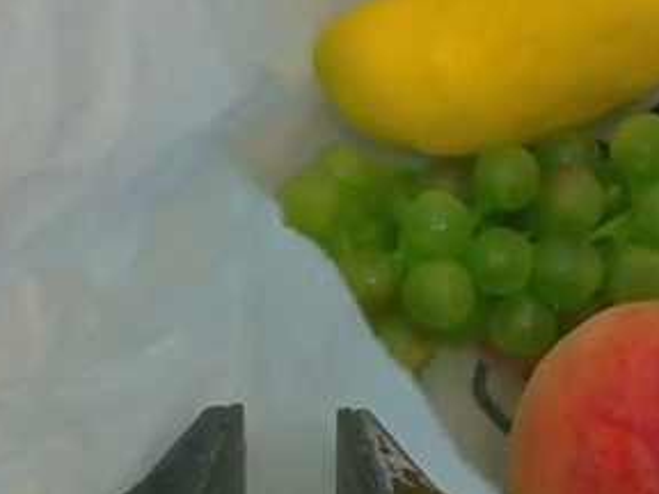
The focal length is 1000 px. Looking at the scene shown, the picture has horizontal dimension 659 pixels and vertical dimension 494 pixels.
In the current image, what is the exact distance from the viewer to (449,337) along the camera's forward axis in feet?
0.879

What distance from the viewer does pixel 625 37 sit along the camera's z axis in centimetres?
27.7

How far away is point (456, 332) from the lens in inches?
10.54

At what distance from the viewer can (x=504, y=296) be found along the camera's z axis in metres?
0.268

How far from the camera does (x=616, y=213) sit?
0.900 feet

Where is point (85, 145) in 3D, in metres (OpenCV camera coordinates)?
(-0.084, -0.035, 0.339)

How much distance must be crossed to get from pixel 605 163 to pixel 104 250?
0.532 feet

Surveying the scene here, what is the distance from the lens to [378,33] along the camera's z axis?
28.3 centimetres

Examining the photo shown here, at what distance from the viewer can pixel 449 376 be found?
10.52 inches

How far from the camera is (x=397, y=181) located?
11.02 inches

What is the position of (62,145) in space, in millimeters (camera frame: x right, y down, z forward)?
(-92, -35, 338)

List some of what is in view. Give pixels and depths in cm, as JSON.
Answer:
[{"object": "yellow oblong fruit", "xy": [538, 21], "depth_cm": 27.5}]

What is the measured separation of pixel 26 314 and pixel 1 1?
11.2 centimetres
